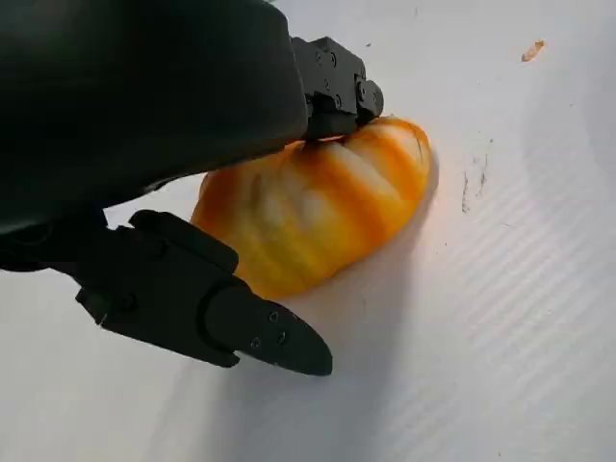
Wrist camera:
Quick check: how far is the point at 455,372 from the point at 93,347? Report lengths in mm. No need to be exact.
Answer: 205 mm
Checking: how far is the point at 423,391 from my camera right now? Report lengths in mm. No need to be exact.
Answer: 118 mm
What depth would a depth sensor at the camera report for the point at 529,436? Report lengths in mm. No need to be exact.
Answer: 98 mm
